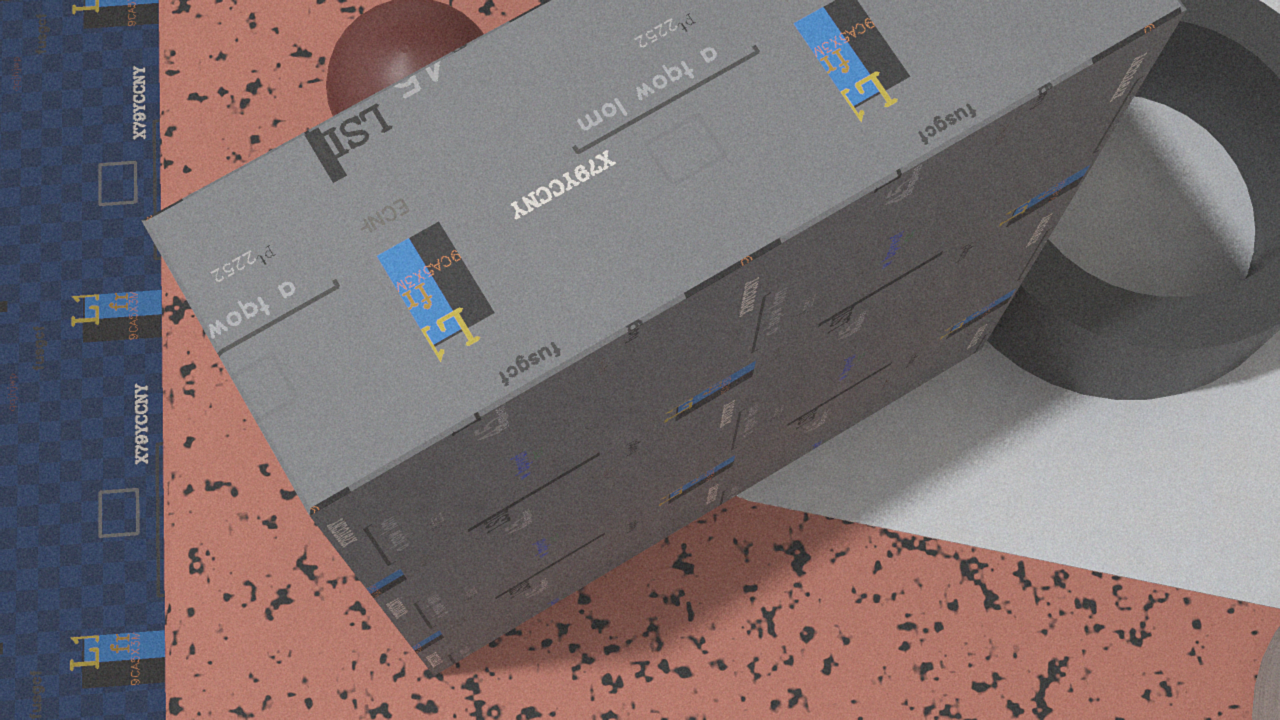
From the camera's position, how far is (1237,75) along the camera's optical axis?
52.0 centimetres

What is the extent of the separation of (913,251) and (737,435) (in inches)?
3.24

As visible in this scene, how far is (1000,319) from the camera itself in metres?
0.517

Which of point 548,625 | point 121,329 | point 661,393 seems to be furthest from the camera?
point 121,329

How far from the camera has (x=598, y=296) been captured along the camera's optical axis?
32.1cm

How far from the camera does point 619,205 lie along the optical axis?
1.068ft

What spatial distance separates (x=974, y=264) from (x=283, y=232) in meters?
0.168

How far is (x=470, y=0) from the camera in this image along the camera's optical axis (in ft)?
1.851

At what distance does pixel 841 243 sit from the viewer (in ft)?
1.139

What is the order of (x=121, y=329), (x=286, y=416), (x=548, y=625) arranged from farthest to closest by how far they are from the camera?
(x=121, y=329), (x=548, y=625), (x=286, y=416)

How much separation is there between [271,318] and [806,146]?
0.305 ft

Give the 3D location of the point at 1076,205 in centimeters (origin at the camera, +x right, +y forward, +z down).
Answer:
(12.1, 54.7, -4.3)

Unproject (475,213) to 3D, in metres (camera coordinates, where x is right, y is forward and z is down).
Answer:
(-0.027, 0.325, -0.024)

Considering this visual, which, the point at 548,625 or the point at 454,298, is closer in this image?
the point at 454,298

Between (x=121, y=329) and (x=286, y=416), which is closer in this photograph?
(x=286, y=416)

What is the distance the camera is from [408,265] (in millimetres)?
323

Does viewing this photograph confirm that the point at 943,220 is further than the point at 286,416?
Yes

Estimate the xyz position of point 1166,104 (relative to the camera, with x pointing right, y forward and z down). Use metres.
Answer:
(0.148, 0.554, -0.072)

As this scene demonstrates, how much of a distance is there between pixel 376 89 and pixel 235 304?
19.8 cm

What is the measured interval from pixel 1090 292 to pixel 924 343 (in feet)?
0.150

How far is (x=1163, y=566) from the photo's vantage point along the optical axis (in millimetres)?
518

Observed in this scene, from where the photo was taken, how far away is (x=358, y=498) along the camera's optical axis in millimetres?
319

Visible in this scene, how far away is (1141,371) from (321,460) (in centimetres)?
26.2
